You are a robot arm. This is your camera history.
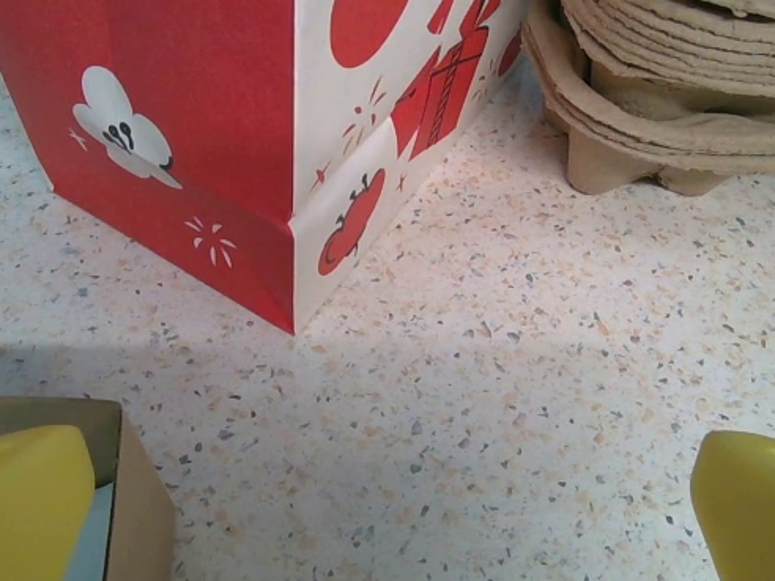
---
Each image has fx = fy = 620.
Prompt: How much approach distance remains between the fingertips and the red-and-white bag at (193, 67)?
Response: 7 cm

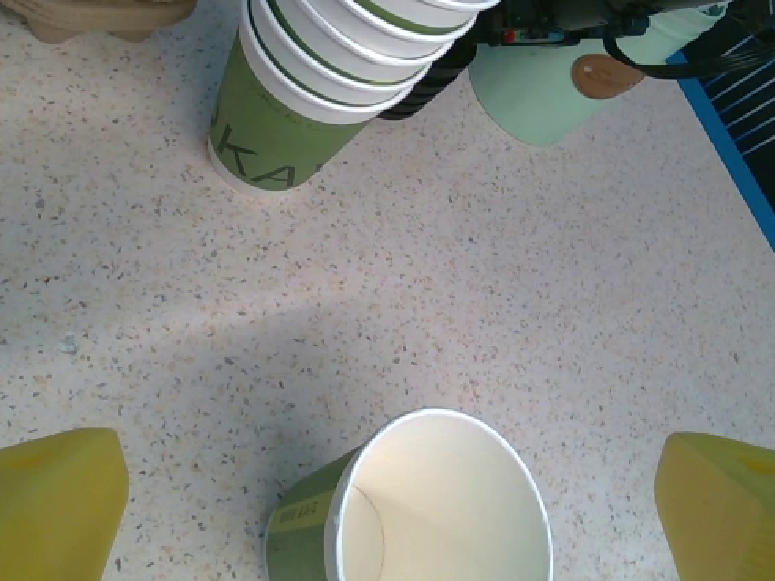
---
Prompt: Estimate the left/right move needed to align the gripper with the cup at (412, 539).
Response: right: 1 cm

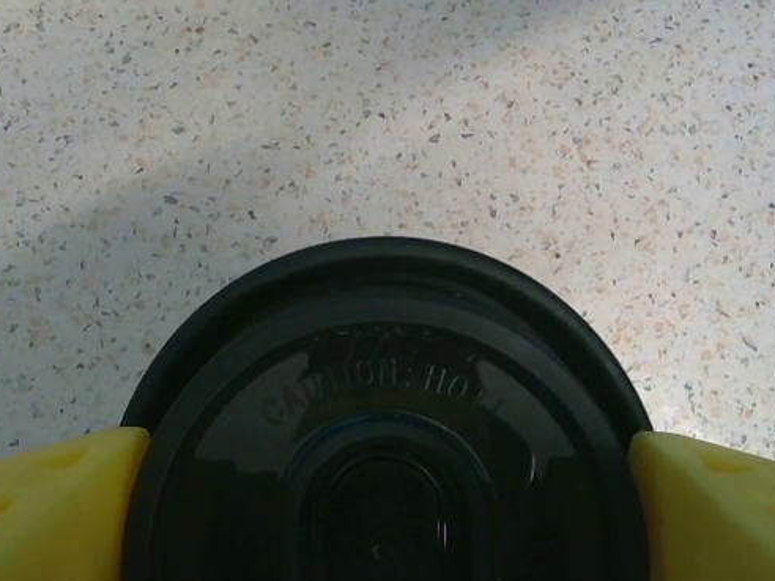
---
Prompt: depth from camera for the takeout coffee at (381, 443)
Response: 8 cm

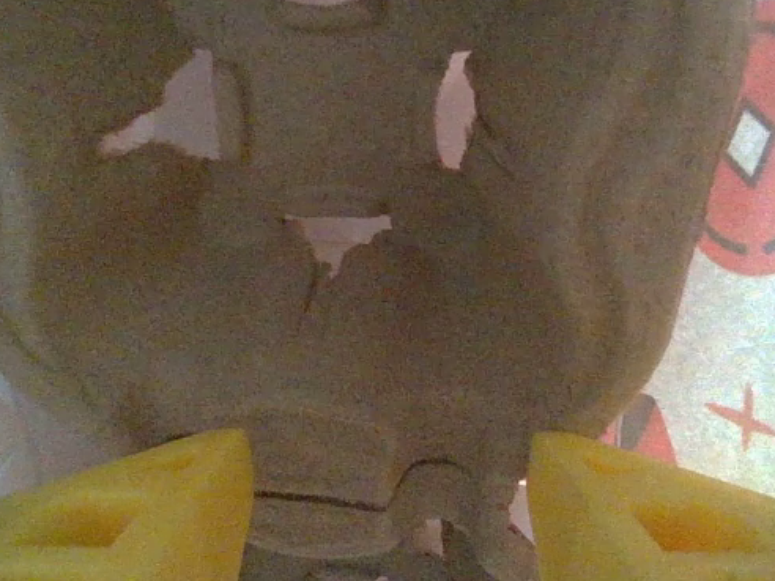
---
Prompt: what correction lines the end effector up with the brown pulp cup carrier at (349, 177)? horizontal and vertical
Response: left: 1 cm; up: 3 cm

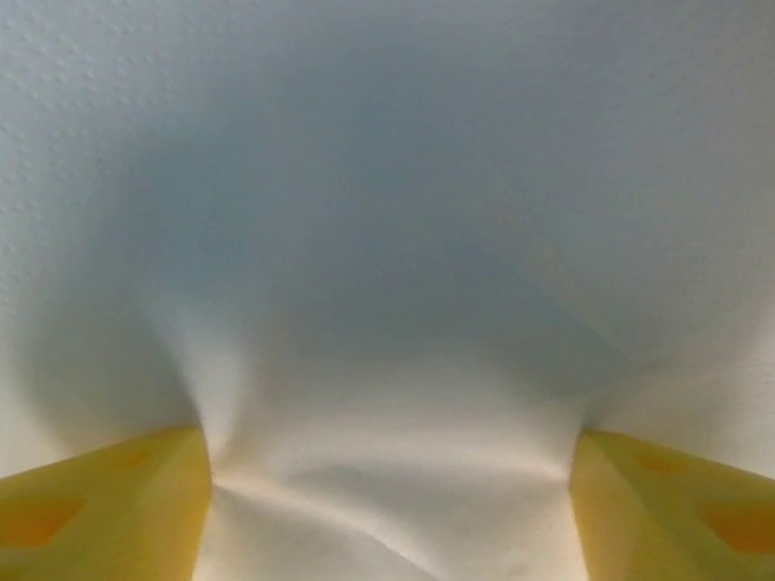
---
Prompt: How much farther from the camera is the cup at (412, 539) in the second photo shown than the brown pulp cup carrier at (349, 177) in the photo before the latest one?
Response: 18 cm

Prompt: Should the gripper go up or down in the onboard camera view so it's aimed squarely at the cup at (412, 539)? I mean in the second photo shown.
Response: down

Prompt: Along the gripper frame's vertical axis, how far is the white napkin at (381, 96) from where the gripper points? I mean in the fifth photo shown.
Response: up: 5 cm

